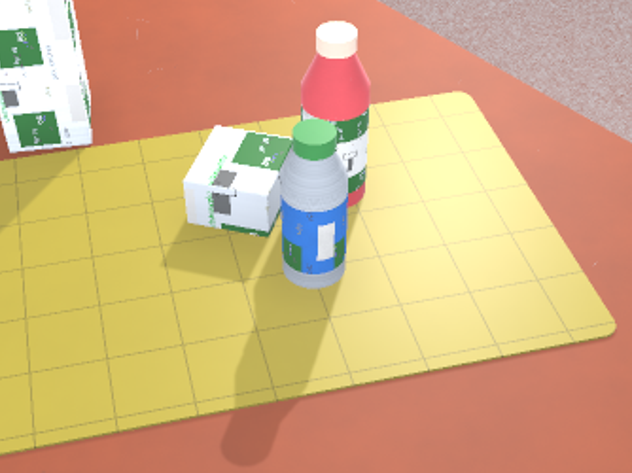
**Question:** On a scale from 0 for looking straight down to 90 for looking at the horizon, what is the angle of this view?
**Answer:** 48 degrees

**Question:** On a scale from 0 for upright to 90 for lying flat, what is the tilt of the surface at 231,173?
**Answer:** 90 degrees

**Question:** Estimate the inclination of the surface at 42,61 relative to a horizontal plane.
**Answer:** 90 degrees

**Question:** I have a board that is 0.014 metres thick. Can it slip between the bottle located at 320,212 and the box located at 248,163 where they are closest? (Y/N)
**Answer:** Y

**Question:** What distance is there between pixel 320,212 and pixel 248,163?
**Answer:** 0.114 metres

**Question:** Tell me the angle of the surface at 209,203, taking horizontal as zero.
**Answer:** 90 degrees

